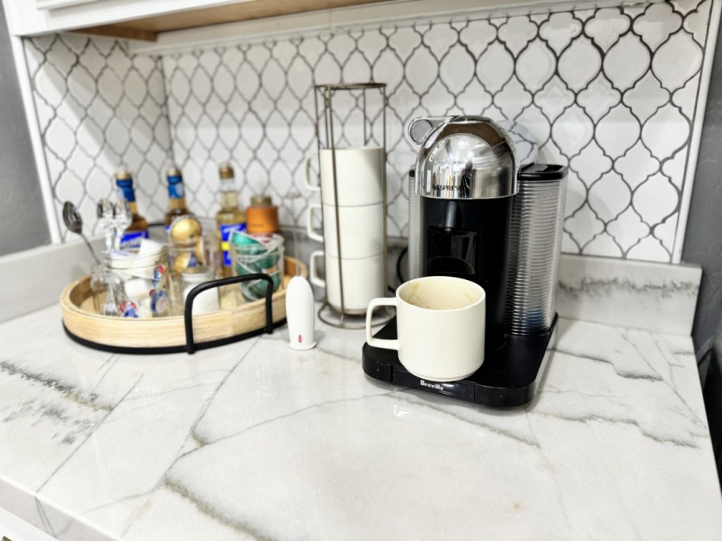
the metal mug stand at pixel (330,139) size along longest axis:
32.9 centimetres
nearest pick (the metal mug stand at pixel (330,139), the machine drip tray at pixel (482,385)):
the machine drip tray
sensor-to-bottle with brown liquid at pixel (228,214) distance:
109.3 centimetres
